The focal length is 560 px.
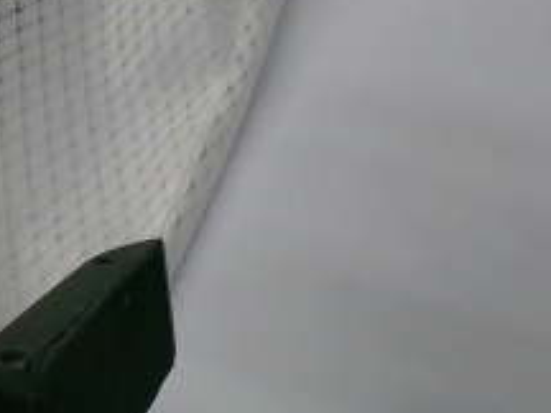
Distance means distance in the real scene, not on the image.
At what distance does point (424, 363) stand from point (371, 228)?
0.150 feet

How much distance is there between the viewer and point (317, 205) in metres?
0.180

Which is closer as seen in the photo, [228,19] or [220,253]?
[220,253]

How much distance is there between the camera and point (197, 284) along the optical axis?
0.560 feet

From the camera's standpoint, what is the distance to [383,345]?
0.504 feet

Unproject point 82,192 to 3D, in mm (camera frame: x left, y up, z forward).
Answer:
(62, 4, 192)

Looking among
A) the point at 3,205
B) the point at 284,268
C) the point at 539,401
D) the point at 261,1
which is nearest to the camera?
the point at 539,401

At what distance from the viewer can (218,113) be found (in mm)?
201

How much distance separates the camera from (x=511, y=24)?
0.214 meters

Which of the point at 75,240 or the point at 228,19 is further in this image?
the point at 228,19

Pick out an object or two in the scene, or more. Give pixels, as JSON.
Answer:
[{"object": "mesh", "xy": [11, 115]}]

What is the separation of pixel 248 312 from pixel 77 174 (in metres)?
0.078

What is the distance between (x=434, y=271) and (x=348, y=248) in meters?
0.028

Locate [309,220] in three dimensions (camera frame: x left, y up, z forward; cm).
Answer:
(-1.1, -0.5, 17.8)

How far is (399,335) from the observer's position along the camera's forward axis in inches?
6.10

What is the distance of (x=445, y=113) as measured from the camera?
0.636 ft

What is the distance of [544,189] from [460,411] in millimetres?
79

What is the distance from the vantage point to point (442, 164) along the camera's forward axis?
7.21 inches
